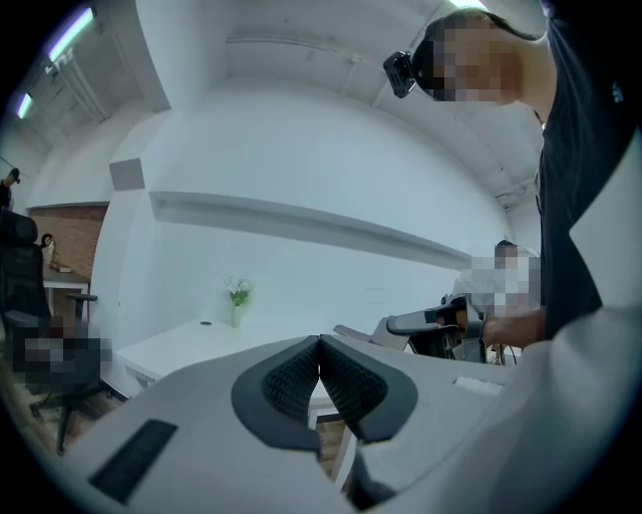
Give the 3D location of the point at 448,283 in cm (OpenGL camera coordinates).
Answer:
(133.4, -28.7, -129.9)

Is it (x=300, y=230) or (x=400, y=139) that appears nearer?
(x=300, y=230)

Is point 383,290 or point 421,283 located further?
point 421,283

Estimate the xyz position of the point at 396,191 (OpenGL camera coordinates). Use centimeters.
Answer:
(61.1, 52.8, -110.0)

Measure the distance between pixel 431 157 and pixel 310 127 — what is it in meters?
1.490

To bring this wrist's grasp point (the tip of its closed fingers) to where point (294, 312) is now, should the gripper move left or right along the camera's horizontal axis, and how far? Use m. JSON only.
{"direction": "left", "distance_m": 0.178}

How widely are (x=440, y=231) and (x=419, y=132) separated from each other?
153.0cm

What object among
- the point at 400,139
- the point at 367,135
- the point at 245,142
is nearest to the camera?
the point at 245,142

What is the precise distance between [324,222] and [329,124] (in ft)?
3.003

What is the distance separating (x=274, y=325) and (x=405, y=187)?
1.474 metres

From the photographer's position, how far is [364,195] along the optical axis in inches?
39.67

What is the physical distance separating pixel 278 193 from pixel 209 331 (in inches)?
33.93

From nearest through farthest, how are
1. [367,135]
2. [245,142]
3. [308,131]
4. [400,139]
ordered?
1. [245,142]
2. [308,131]
3. [367,135]
4. [400,139]

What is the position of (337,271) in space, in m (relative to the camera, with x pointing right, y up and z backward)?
(0.112, -0.106, -1.034)

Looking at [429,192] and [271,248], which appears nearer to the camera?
[271,248]

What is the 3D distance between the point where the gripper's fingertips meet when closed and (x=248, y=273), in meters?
0.916

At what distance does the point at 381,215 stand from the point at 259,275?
0.921 meters

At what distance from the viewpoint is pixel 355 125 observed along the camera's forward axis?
116.5cm

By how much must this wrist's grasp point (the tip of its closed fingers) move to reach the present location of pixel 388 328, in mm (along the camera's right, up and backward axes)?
(101, -64, -109)

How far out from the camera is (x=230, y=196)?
0.794 meters

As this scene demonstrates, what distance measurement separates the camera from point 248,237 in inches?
36.84

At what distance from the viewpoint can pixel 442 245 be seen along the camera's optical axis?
115.7 centimetres

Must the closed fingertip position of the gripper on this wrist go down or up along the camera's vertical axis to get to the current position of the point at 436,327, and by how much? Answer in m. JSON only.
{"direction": "down", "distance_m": 0.050}

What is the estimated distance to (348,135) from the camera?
111.1cm

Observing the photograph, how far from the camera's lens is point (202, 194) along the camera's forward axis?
2.499ft

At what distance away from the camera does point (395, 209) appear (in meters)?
1.057

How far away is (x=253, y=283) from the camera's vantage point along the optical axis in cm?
81.2
